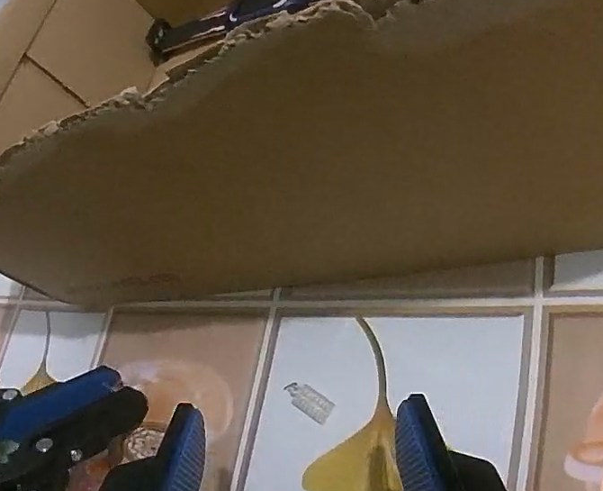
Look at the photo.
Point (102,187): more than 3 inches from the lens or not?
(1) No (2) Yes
2
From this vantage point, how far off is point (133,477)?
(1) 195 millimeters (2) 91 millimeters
2
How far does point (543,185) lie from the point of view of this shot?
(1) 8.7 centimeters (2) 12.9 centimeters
2
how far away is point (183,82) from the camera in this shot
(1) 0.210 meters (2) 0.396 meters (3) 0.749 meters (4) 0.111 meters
4
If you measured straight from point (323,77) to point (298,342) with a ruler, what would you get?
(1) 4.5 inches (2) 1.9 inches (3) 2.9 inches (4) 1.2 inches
1
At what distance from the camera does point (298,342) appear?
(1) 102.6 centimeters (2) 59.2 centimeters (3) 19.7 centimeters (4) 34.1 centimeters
3
